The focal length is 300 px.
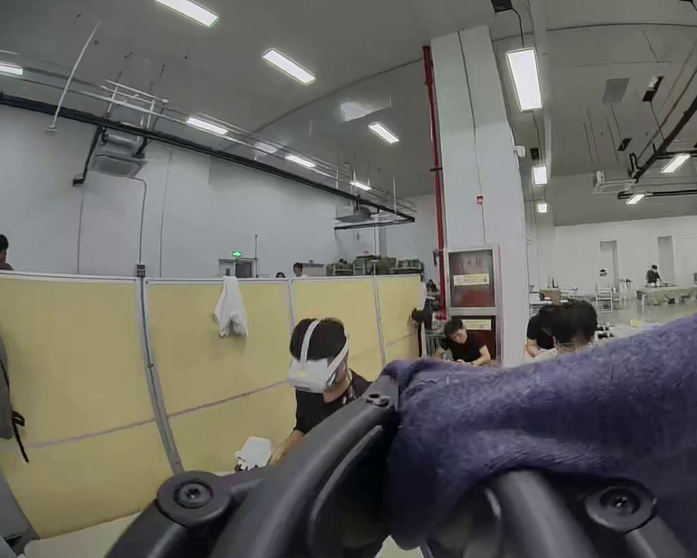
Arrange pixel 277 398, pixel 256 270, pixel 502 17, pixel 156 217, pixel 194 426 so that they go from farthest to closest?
pixel 256 270 → pixel 156 217 → pixel 502 17 → pixel 277 398 → pixel 194 426

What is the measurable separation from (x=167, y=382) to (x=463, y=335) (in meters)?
2.580

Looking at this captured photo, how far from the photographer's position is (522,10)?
271.1 cm

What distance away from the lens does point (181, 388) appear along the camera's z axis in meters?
1.351

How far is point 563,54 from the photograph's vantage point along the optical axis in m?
3.281

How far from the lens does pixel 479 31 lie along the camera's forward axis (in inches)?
129.74

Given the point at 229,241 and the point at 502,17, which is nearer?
the point at 502,17

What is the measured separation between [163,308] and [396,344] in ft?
7.338

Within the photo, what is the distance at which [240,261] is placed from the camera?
9.073m

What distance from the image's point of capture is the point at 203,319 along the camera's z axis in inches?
59.75

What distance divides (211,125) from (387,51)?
4738 millimetres

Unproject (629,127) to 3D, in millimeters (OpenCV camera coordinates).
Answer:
(7517, -4118, 4817)

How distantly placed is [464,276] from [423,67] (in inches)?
159.21

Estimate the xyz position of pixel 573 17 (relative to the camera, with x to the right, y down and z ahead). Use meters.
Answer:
(3.269, -4.084, 2.398)

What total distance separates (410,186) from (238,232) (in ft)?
19.505

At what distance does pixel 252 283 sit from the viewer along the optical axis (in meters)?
1.806

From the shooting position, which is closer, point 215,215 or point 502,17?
point 502,17

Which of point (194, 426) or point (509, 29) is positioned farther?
point (509, 29)

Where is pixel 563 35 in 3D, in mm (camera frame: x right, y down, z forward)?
(3331, -4029, 2837)

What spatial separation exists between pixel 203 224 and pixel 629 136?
1292.7 centimetres

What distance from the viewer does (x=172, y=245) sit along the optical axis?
746.8cm

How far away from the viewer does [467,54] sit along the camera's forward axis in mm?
3458

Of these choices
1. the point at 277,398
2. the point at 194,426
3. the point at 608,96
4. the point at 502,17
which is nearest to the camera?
the point at 194,426
